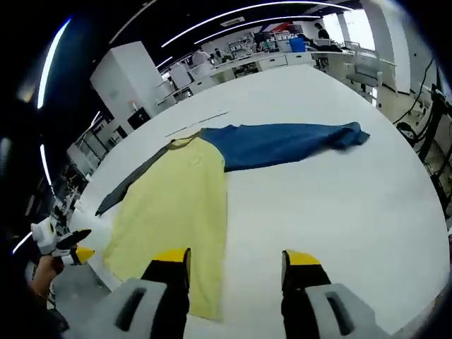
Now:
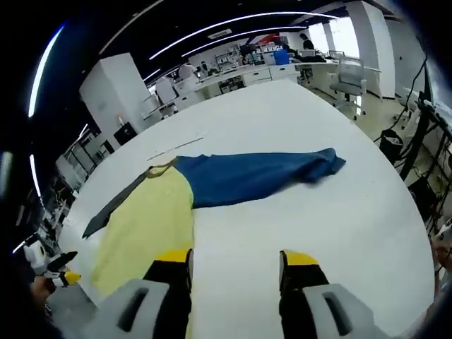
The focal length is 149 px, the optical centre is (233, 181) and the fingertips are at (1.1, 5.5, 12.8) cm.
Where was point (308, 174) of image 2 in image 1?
[338, 141]
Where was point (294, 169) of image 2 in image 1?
[324, 136]
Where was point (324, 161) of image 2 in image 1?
[351, 130]
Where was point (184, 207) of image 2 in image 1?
[215, 172]
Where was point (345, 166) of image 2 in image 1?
[369, 139]
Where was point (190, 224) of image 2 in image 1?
[222, 188]
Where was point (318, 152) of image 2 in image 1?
[343, 125]
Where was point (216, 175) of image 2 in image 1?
[246, 142]
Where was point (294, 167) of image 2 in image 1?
[323, 134]
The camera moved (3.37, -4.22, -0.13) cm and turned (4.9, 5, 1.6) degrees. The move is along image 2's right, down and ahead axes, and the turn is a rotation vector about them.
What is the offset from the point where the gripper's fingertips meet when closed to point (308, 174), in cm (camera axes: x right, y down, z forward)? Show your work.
Match in image 1: (338, 141)
Lens distortion: too large to triangulate
Estimated depth ~ 22.6 cm
Right of the camera ~ 12.5 cm
Down from the camera ~ -1.2 cm
Offset = (right, down, depth) - fingertips = (12.5, -1.2, 22.6) - (1.1, 5.5, 12.8) = (11.4, -6.7, 9.8) cm
Between the fingers? no
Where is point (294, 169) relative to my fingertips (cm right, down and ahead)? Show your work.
Match in image 1: (324, 136)
Lens distortion: too large to triangulate
Estimated depth ~ 23.8 cm
Right of the camera ~ 10.4 cm
Down from the camera ~ -2.1 cm
Offset = (right, down, depth) - fingertips = (10.4, -2.1, 23.8) - (1.1, 5.5, 12.8) = (9.3, -7.6, 11.0) cm
Between the fingers? no
